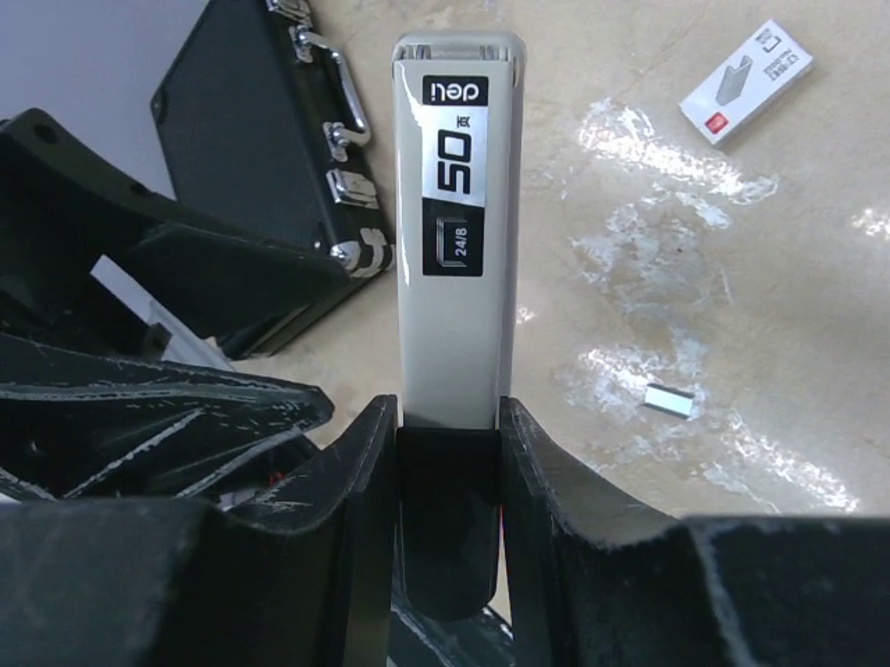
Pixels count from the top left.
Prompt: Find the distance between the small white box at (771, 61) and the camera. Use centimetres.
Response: About 25.9 centimetres.

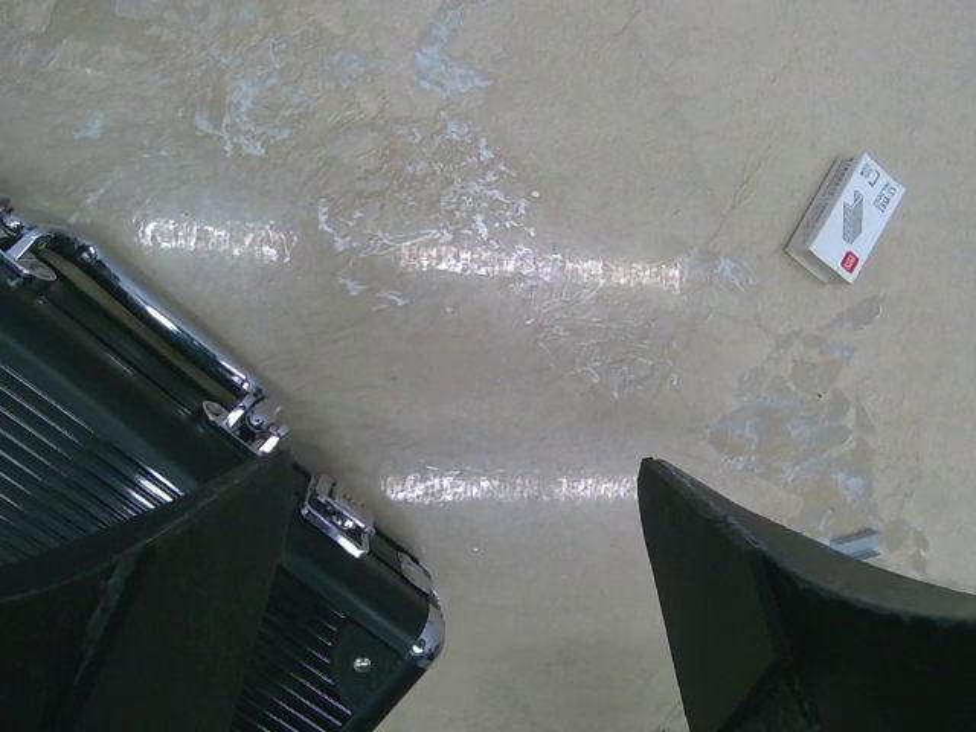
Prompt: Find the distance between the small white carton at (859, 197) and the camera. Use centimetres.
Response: About 27.3 centimetres.

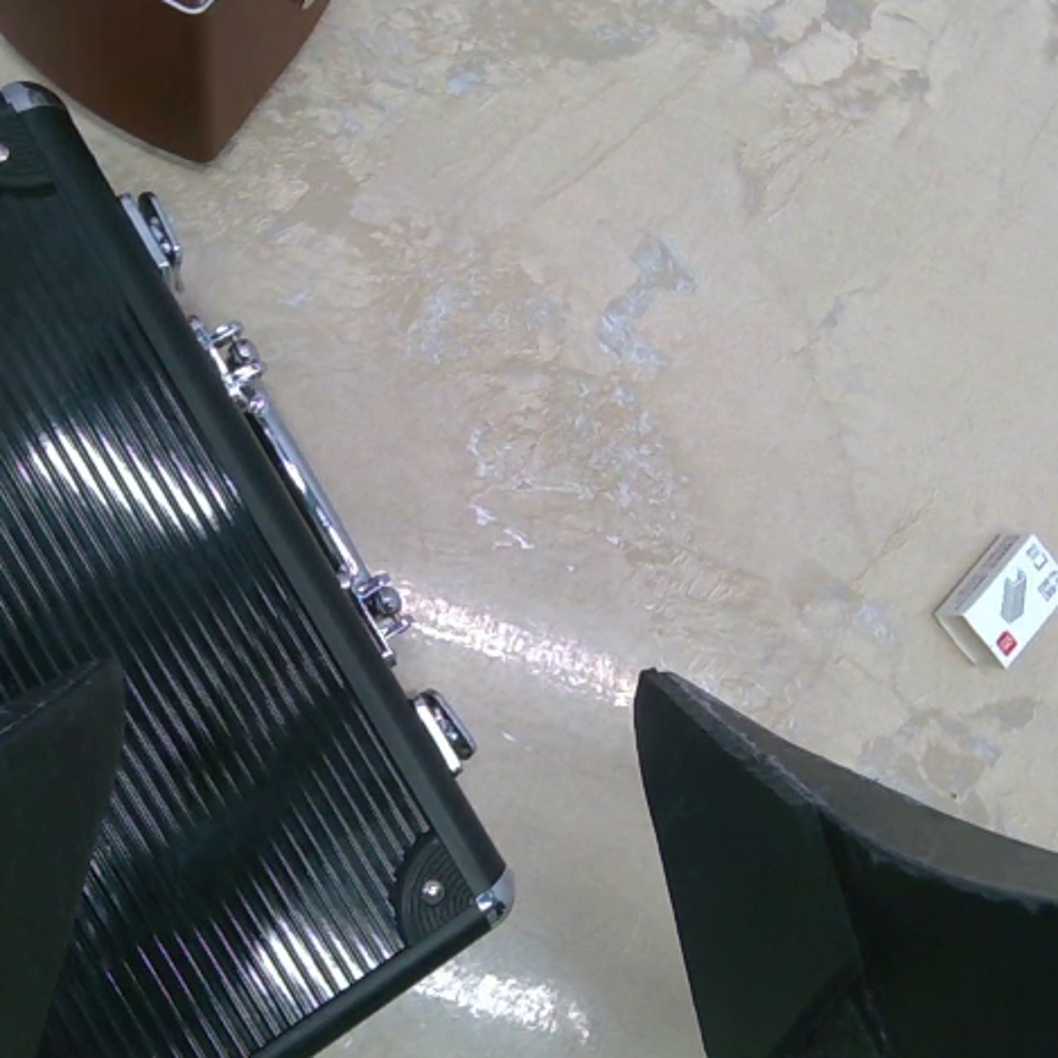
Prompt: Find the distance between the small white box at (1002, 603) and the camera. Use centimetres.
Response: About 36.5 centimetres.

